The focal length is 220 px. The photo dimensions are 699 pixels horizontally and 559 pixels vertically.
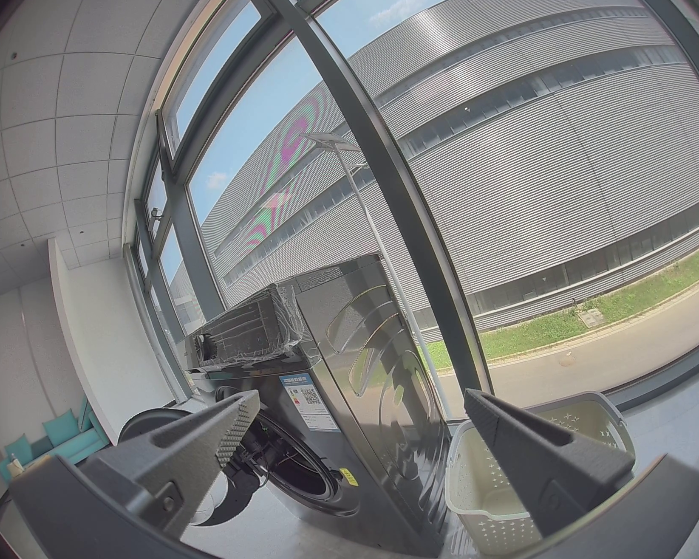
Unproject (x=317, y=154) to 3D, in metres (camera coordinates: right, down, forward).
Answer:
(-0.135, -0.506, 0.823)

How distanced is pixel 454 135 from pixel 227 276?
1.475 meters

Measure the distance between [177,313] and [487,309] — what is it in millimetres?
3085

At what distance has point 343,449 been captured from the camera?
0.303 m

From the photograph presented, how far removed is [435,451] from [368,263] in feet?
1.811

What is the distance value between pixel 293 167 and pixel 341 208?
324mm

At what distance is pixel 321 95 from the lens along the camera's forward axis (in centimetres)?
74.9

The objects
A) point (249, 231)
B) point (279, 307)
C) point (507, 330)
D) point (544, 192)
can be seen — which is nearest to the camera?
point (279, 307)

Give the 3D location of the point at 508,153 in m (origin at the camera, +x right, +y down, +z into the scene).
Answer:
(0.457, -0.368, 0.496)

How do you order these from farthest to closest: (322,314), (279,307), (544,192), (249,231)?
(249,231) > (544,192) > (322,314) > (279,307)

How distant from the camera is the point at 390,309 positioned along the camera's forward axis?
561 millimetres

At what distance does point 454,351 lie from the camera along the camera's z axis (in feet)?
1.892

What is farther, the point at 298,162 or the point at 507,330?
the point at 298,162

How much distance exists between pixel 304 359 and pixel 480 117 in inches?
30.88

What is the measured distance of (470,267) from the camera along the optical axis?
62.9 centimetres

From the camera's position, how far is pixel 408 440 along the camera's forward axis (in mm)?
408

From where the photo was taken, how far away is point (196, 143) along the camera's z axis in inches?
47.23

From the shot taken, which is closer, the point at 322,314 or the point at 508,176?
the point at 322,314

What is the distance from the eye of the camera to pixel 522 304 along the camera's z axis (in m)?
0.572

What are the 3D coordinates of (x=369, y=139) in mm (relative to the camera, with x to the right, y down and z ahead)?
(54, -395, 560)

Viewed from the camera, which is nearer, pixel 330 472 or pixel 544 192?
pixel 330 472

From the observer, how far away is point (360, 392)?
34.8 cm

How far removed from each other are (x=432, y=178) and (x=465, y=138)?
16.5cm
